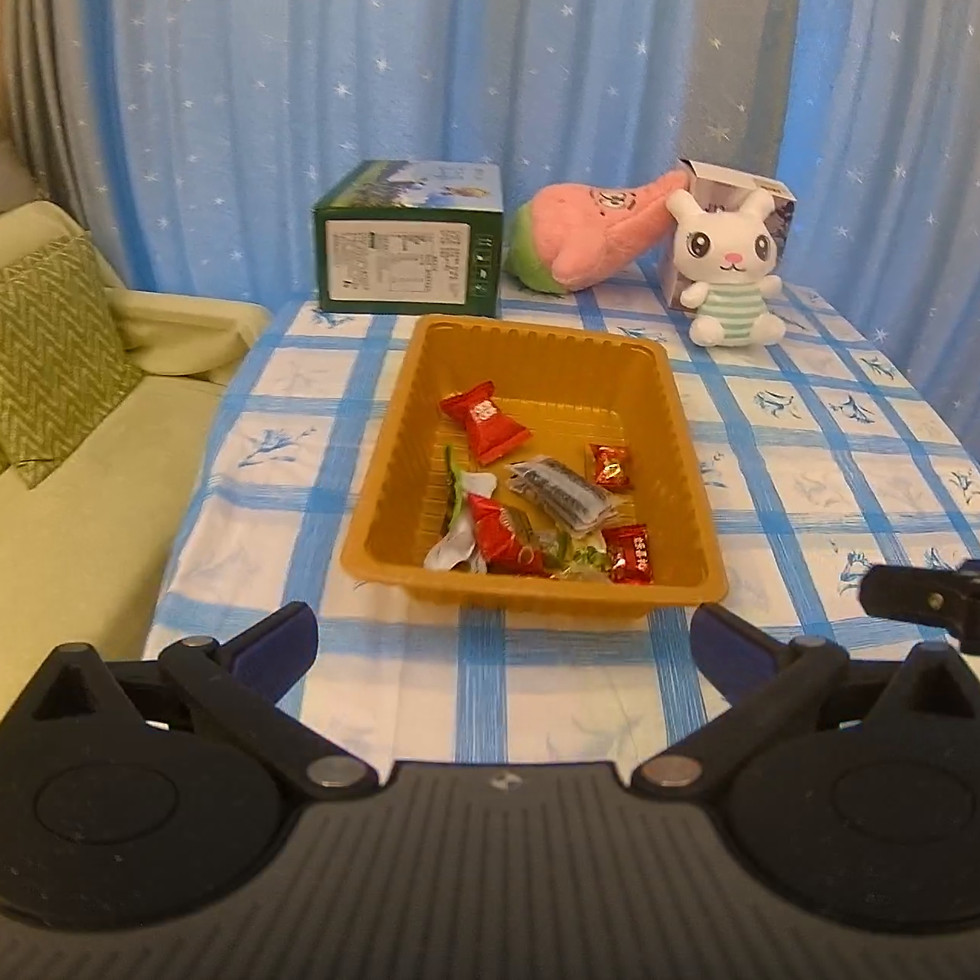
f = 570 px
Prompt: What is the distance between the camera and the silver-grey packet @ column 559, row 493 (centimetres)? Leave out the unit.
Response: 39.1

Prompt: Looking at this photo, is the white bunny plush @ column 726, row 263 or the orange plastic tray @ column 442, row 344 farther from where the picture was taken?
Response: white bunny plush

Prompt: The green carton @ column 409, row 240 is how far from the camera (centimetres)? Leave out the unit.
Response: 56.3

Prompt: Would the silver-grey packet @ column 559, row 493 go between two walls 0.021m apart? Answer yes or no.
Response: no

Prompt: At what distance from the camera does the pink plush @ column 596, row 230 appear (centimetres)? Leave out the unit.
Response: 62.9

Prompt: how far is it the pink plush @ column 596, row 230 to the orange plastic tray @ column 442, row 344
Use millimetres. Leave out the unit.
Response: 280

